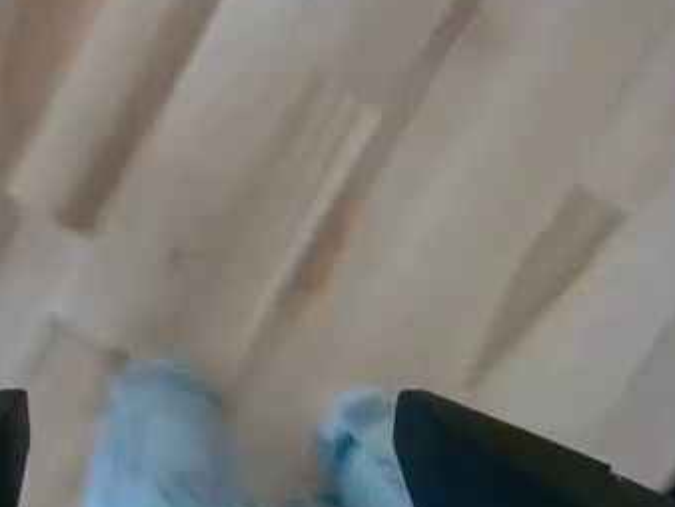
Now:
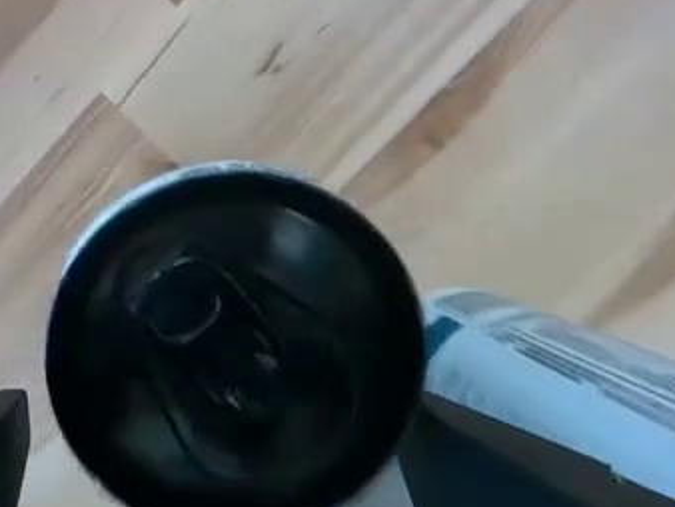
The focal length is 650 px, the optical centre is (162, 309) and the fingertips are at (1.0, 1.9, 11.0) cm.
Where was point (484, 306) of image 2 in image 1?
[369, 421]
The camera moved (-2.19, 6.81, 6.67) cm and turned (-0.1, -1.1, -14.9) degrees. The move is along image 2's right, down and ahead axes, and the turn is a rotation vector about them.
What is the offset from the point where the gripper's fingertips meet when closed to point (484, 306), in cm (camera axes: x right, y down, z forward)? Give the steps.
Match in image 1: (369, 421)
Lens distortion: small
Without the rotation = (369, 421) rotated by (0.1, 1.1, 14.9) degrees = (347, 472)
Disparity in y = 472 - 306 = 166 px
Pixels from centre = 472 - 309 = 163 px
Depth = (focal length × move down - pixels from centre × move ahead) / disparity = (650 × 6.81 - 163 × 6.67) / 166 = (4426.5 - 1087.21) / 166 = 3339.29 / 166 = 20.1 cm
Right of the camera = (x - centre x) × depth / focal length = (484 - 162) × 20.1 / 650 = 10.0 cm
Down from the camera = (y - centre y) × depth / focal length = (306 - 309) × 20.1 / 650 = -0.1 cm
From the fingertips = (right, down, depth) - fingertips = (10.0, -0.1, 20.1) - (1.0, 1.9, 11.0) = (9.0, -2.0, 9.1) cm
Between the fingers? no
